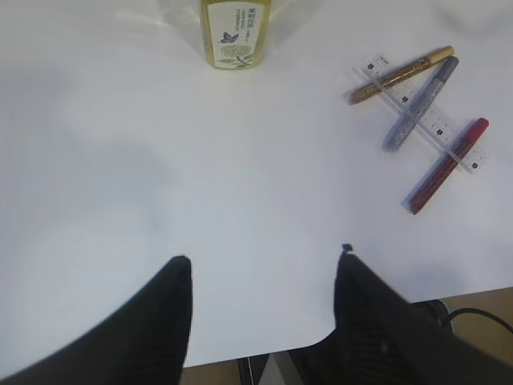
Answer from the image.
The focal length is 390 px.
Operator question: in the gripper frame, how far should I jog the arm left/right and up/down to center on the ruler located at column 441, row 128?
right by 7.7 in, down by 1.2 in

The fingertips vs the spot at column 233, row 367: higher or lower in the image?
higher

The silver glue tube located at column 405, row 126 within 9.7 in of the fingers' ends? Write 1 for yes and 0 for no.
0

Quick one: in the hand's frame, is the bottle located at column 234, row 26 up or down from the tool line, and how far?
up by 2.9 in

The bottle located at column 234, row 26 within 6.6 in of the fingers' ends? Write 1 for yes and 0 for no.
0

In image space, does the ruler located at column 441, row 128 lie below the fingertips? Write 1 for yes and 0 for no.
0

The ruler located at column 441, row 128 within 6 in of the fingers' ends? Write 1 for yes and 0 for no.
0

